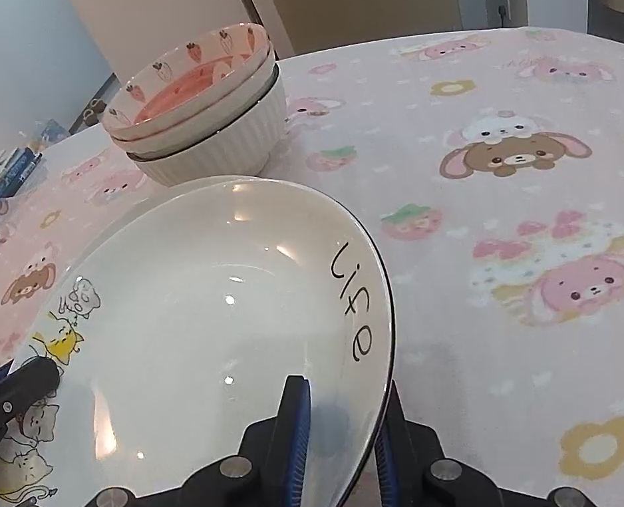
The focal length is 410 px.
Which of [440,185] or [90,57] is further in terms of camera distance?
[90,57]

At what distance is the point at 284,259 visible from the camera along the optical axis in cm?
18.4

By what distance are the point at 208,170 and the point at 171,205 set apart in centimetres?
3.6

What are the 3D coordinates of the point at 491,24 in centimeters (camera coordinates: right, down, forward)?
(72.0, -96.9, 138.8)

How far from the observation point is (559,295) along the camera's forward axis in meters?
0.160

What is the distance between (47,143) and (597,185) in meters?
3.028

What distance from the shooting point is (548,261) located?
0.172 m

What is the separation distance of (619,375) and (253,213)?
18.1 cm

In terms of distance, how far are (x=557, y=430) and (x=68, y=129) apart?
3416 millimetres

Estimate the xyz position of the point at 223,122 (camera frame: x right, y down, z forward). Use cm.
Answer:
(-5.0, -7.4, 21.7)

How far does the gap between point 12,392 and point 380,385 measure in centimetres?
17.3

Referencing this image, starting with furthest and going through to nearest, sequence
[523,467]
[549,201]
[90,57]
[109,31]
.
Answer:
[90,57]
[109,31]
[549,201]
[523,467]

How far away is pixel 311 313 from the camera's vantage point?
0.165 metres

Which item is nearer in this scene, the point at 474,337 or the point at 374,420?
the point at 374,420

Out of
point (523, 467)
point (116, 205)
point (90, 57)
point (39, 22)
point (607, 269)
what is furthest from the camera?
point (90, 57)

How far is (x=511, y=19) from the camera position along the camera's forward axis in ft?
3.820

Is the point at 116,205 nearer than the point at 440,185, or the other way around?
the point at 440,185

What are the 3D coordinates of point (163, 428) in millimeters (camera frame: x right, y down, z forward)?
(-70, 79, 167)

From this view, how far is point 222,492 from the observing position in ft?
0.218

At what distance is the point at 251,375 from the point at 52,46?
138.98 inches

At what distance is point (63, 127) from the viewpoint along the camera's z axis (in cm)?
262.9

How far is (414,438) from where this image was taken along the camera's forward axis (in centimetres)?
8.6

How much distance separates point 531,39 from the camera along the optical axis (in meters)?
0.302
